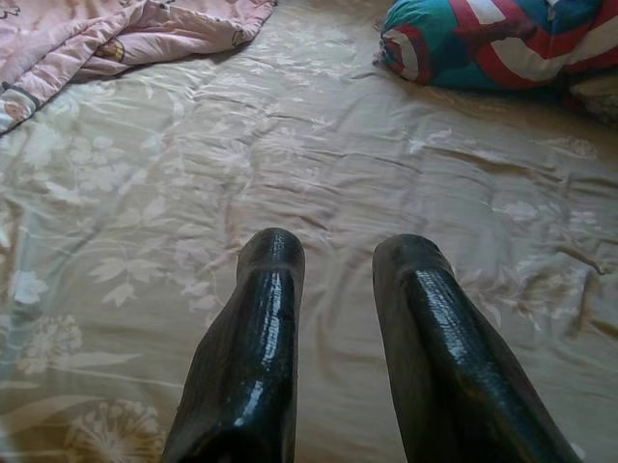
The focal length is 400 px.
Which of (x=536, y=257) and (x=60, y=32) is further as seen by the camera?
(x=60, y=32)

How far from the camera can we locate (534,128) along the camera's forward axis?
87.1cm

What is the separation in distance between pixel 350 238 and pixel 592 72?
755mm

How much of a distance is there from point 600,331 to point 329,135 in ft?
1.66

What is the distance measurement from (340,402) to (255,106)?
0.56m

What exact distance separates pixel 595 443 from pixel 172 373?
43.1 cm

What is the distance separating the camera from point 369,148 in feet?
2.33

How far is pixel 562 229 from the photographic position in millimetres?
645

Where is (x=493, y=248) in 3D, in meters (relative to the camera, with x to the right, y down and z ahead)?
(0.276, 0.024, 0.578)

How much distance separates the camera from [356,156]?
0.68 m

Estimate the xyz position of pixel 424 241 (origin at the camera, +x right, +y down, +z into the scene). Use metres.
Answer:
(0.027, 0.002, 0.090)

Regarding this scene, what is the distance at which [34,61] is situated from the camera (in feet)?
2.01

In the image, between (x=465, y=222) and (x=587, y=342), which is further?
(x=465, y=222)

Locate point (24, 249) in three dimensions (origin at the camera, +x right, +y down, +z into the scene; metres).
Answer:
(-0.315, 0.019, 0.425)

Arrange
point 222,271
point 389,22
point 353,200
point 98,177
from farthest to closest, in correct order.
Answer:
point 389,22
point 353,200
point 98,177
point 222,271

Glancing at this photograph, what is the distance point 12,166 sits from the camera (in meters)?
0.51

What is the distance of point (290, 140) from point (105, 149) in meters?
0.29

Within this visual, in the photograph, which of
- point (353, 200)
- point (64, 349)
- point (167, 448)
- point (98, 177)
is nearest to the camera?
point (167, 448)

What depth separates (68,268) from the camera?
42.2 cm

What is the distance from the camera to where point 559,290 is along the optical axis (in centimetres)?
53.3

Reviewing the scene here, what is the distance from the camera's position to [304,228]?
538mm

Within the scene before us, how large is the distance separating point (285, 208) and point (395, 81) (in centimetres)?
53.5

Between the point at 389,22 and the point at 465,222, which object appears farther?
the point at 389,22
